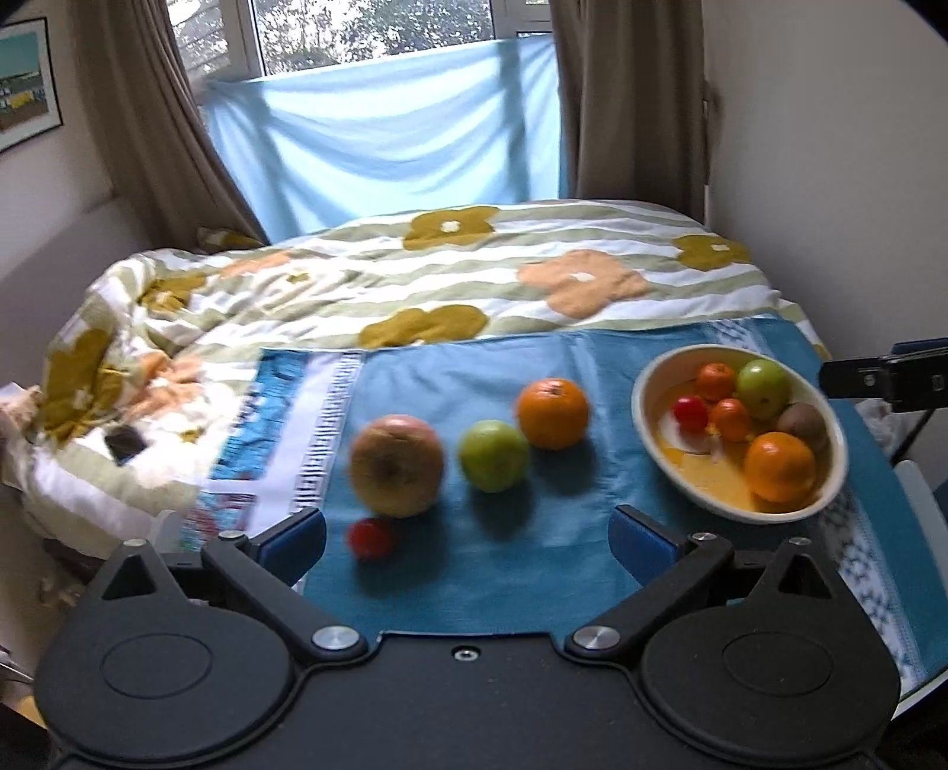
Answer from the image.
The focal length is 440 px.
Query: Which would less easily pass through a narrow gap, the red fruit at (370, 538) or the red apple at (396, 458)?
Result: the red apple
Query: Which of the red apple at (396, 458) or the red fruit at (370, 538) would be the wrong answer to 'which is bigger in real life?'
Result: the red fruit
